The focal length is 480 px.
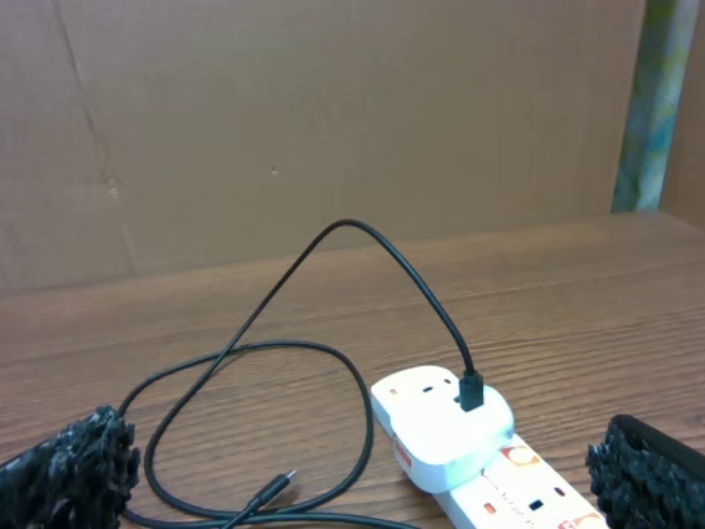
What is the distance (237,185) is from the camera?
0.593 meters

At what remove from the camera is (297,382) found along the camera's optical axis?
1.303 feet

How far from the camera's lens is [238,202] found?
1.974ft

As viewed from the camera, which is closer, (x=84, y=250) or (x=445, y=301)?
(x=445, y=301)

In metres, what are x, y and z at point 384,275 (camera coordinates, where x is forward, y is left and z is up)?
(0.560, -0.038, -0.013)

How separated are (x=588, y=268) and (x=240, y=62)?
460 mm

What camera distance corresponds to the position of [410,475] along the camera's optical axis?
271 millimetres

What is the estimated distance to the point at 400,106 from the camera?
1.907 feet

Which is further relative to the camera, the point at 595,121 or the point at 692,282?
the point at 595,121

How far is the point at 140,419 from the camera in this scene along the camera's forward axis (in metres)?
0.374

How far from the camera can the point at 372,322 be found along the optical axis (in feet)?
1.542

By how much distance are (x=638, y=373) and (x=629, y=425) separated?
1.111 feet

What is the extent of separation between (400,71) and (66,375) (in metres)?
0.473

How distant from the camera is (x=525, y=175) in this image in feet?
2.096

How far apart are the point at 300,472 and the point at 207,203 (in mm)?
383

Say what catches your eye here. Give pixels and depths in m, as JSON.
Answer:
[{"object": "charger", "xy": [453, 434], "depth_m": 0.264}]

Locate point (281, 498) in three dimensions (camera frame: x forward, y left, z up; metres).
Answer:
(0.295, 0.044, -0.144)

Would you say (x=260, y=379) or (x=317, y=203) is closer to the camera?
(x=260, y=379)
